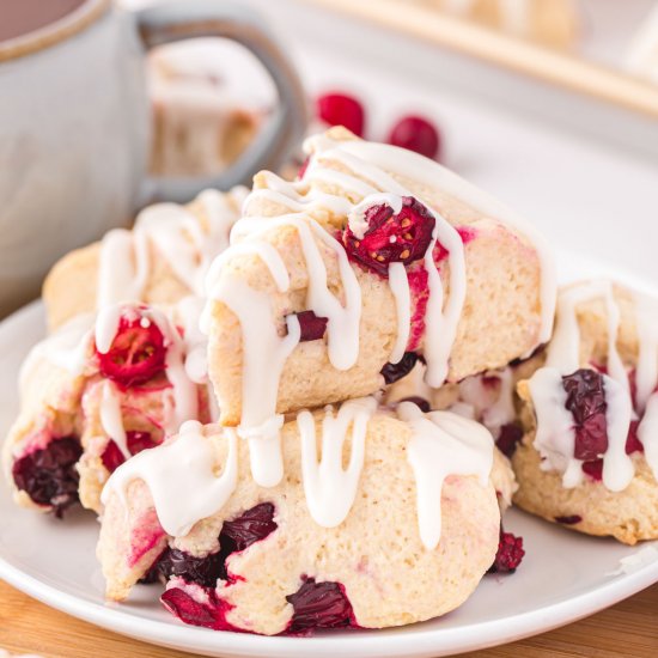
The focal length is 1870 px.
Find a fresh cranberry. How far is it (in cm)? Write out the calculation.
Position in the image: (588, 413)
Edge pixels: (582, 369), (592, 458)
Size in the image = √((592 - 582)² + (458 - 369)²) = 90 px
True size ≈ 1.7 cm
Distance = focal length × true size / size in the image = 1870 × 1.7 / 90 = 35.3 cm
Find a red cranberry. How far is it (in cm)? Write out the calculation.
Position in the image: (391, 236)
Edge pixels: (349, 256), (433, 215)
Size in the image = √((433 - 349)² + (256 - 215)²) = 93 px
True size ≈ 1.7 cm
Distance = focal length × true size / size in the image = 1870 × 1.7 / 93 = 34.2 cm
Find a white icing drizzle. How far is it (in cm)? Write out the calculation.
Position in the image: (443, 460)
Edge pixels: (430, 548), (449, 412)
Size in the image = √((449 - 430)² + (548 - 412)²) = 137 px
True size ≈ 2.5 cm
Distance = focal length × true size / size in the image = 1870 × 2.5 / 137 = 34.1 cm
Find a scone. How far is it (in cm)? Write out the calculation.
Position in the image: (310, 524)
Edge pixels: (102, 538), (497, 506)
Size in the image = √((497 - 102)² + (538 - 506)²) = 396 px
True size ≈ 7.0 cm
Distance = focal length × true size / size in the image = 1870 × 7.0 / 396 = 33.1 cm
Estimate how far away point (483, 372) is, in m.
0.365
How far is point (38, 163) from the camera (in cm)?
43.3
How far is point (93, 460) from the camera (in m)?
0.357
